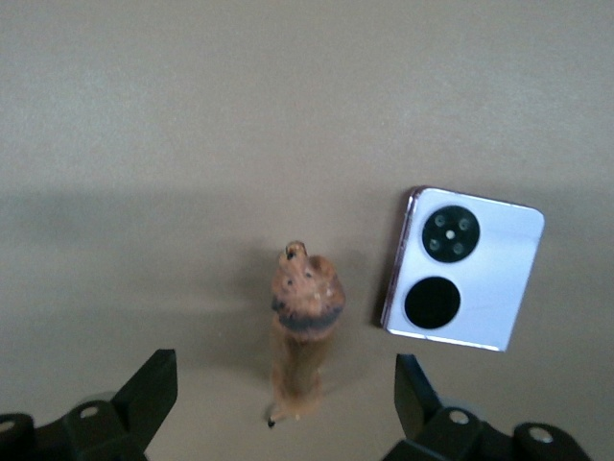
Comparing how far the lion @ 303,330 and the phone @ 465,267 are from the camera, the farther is the phone.
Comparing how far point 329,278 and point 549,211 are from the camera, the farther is point 549,211.
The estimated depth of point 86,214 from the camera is 20.7 centimetres.
